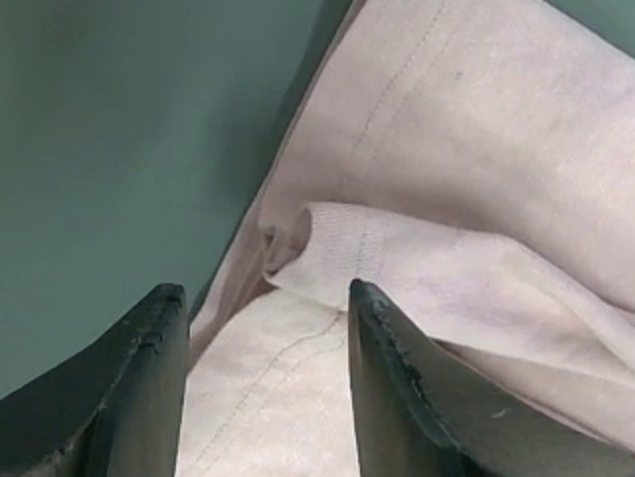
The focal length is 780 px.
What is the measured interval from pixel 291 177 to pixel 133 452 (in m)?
0.141

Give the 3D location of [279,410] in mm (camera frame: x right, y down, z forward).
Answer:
(-12, 53, 241)

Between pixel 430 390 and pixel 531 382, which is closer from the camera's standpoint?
pixel 430 390

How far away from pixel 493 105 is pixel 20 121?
13.6 cm

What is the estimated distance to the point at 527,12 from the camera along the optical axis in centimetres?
22.5

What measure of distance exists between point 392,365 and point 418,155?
13.8cm

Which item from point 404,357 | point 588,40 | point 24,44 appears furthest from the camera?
point 588,40

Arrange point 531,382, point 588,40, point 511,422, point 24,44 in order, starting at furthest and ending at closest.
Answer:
1. point 531,382
2. point 588,40
3. point 24,44
4. point 511,422

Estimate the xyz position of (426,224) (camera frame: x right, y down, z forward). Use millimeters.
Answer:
(29, -4, 209)

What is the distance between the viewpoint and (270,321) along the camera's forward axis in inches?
8.91

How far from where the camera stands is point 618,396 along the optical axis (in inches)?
10.73

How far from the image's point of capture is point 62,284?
21.9cm

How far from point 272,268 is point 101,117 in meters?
0.063

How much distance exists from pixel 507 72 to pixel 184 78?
94mm

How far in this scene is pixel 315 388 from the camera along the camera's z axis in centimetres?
24.1

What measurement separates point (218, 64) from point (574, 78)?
107 mm

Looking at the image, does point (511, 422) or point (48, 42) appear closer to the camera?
point (511, 422)

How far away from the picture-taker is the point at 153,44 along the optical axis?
0.207 m

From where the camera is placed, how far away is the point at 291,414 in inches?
9.53

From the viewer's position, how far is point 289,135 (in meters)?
0.221

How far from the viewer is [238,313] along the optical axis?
0.742 feet

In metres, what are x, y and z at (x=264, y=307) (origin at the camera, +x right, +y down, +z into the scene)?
(-0.016, 0.020, 0.223)

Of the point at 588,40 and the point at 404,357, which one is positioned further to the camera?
the point at 588,40
